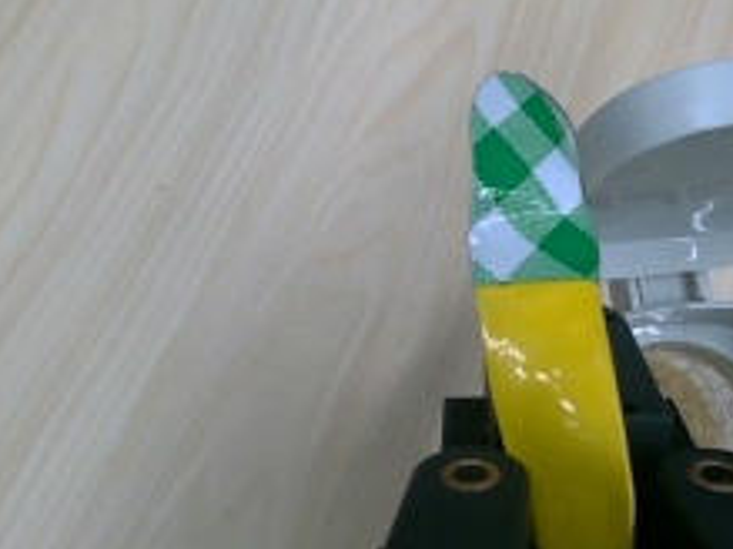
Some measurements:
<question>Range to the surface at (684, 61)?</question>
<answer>12.1 inches.</answer>
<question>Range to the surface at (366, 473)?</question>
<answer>10.5 inches.</answer>
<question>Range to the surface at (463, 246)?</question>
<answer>11.4 inches.</answer>
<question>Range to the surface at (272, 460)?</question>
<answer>10.7 inches.</answer>
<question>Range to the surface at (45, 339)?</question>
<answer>11.3 inches.</answer>
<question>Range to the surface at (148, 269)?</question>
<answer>11.5 inches.</answer>
